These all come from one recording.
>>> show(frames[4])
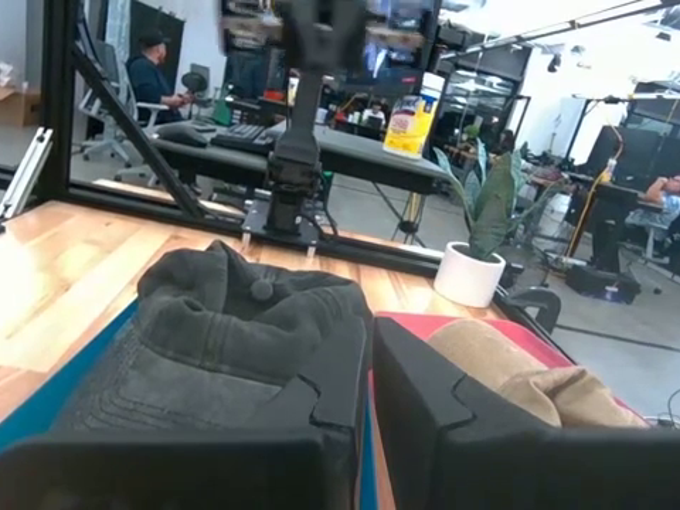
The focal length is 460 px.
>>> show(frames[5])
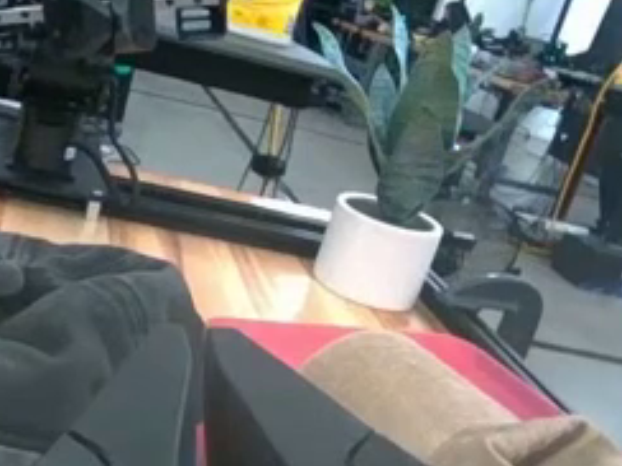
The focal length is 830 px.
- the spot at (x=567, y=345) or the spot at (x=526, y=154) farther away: spot at (x=526, y=154)
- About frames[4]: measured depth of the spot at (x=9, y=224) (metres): 0.577
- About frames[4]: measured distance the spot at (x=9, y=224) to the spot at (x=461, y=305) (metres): 0.638
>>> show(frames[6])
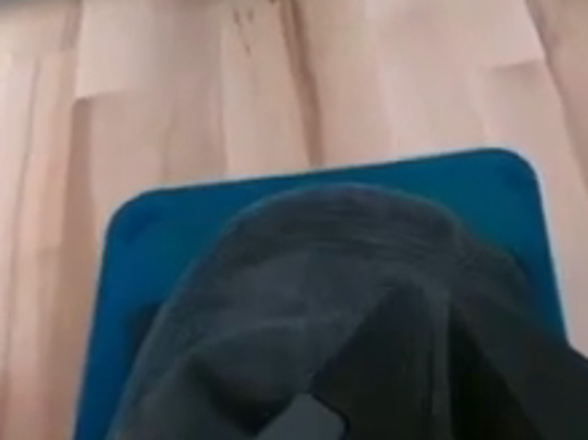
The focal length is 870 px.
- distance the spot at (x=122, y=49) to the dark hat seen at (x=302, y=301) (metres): 0.296
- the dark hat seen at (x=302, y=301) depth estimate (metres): 0.323
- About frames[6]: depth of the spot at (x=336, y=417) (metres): 0.070
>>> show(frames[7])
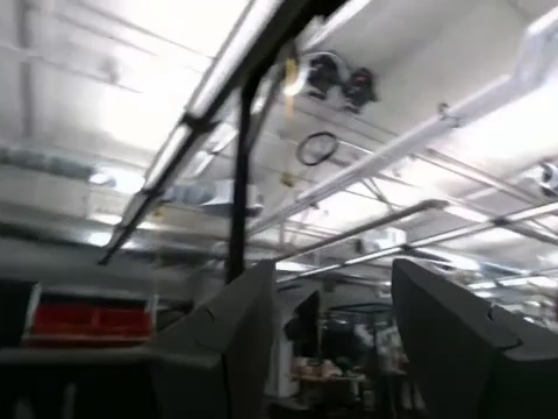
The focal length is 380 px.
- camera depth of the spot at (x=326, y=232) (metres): 4.458
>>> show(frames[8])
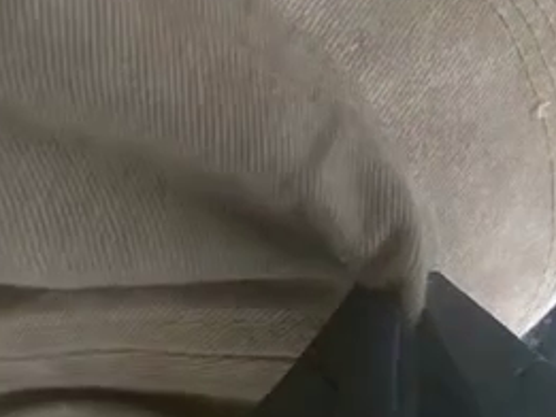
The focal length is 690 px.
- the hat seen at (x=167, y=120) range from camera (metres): 0.102
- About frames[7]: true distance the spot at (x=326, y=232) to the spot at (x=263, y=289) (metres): 4.418
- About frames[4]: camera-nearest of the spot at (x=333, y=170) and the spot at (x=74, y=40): spot at (x=74, y=40)
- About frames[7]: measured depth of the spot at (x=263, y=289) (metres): 0.084
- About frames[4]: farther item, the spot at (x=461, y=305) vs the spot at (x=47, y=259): spot at (x=461, y=305)
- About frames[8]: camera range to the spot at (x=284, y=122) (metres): 0.101
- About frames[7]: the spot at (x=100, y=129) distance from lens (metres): 2.993
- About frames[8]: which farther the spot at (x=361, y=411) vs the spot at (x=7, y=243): spot at (x=7, y=243)
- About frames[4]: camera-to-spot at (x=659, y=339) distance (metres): 3.348
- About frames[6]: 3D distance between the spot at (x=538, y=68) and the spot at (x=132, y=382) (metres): 0.283
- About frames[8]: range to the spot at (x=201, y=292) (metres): 0.112
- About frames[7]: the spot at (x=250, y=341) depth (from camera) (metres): 0.073
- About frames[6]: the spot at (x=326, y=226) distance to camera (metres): 0.356
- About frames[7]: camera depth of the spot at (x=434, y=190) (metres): 3.455
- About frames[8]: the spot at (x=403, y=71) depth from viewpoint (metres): 0.115
